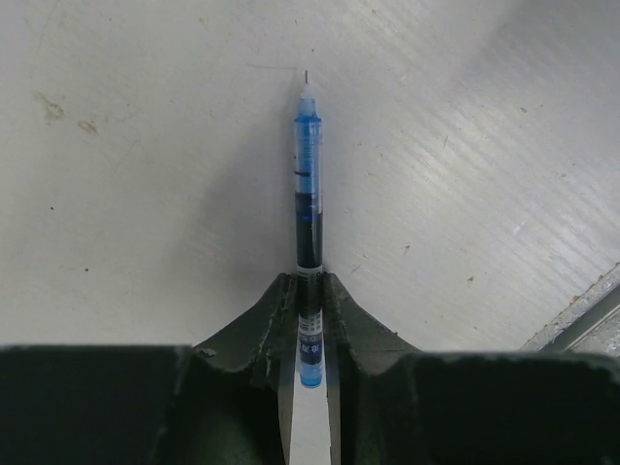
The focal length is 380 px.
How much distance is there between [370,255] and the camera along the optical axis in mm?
147

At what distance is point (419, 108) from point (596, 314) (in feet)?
0.376

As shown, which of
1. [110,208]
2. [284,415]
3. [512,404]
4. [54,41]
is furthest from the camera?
[110,208]

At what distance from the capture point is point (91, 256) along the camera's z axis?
15.2cm

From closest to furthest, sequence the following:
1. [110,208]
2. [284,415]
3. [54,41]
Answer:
[284,415]
[54,41]
[110,208]

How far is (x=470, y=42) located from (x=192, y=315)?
14.4 centimetres

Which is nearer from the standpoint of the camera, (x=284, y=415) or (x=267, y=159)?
(x=284, y=415)

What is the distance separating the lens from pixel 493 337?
6.25 inches

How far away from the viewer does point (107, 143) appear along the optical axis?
13.5cm

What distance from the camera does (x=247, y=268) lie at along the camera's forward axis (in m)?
0.151

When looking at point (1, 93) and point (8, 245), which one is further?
point (8, 245)

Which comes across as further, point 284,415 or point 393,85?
point 393,85

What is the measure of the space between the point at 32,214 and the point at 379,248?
5.29 inches

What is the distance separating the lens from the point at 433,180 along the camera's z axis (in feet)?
0.444

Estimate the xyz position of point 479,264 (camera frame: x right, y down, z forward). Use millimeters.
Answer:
(65, 12, 147)

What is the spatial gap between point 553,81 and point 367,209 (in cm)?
7.2

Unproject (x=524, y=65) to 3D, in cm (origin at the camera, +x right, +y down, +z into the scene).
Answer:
(6.8, -5.3, 12.1)

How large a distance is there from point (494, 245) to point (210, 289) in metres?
0.113

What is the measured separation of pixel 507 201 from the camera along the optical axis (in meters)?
0.137

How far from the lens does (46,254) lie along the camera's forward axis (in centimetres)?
15.2

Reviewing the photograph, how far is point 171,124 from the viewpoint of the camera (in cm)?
13.2

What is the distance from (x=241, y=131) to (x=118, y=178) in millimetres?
50

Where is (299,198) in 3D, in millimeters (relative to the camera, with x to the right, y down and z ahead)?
(-4, -12, 134)
